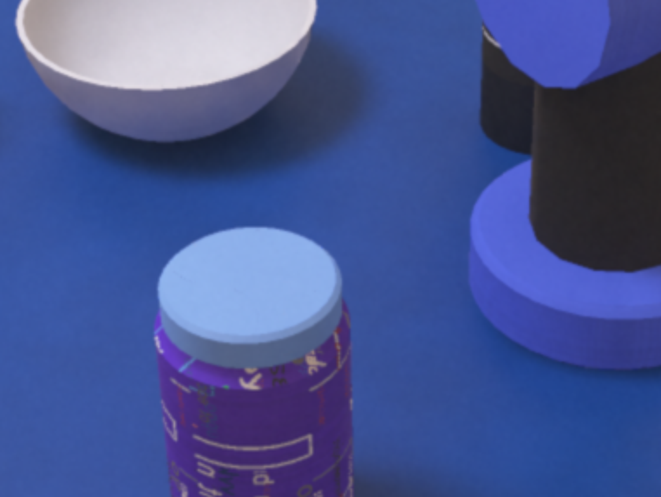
**Find the depth of the jar at <257, 400>.
Options: 64.4 cm | 34.9 cm**
64.4 cm

**Checking: how far is the bowl at <167, 33> from my camera right now?
Options: 99.2 cm | 211.4 cm**
99.2 cm

**The bowl at <167, 33> is how far from the spot at pixel <365, 105>?
Options: 19.0 cm | 7.2 cm | 11.7 cm**
11.7 cm

